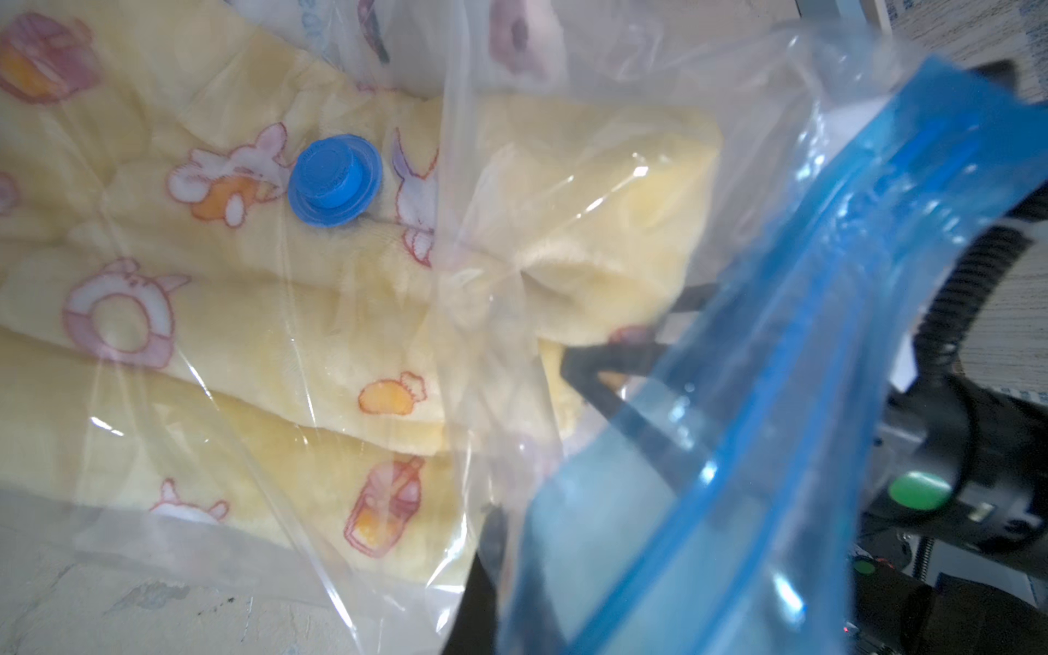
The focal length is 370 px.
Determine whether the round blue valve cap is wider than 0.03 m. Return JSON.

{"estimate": true}

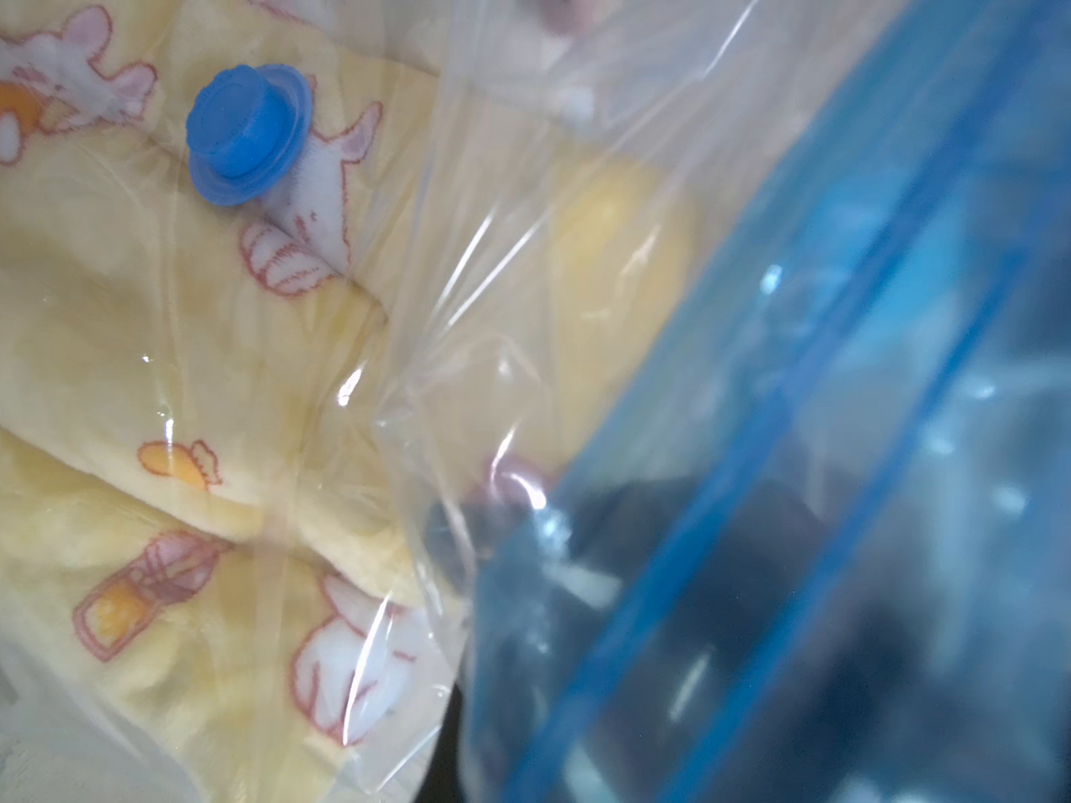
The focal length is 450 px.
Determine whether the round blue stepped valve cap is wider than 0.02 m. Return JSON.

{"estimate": true}

